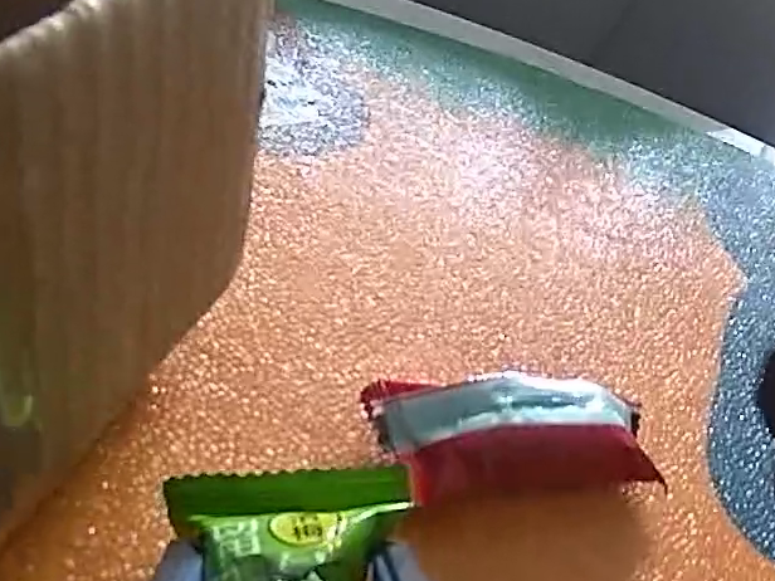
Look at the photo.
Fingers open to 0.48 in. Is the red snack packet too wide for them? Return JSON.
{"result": true}
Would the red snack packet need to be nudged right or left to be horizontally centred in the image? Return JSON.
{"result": "left"}
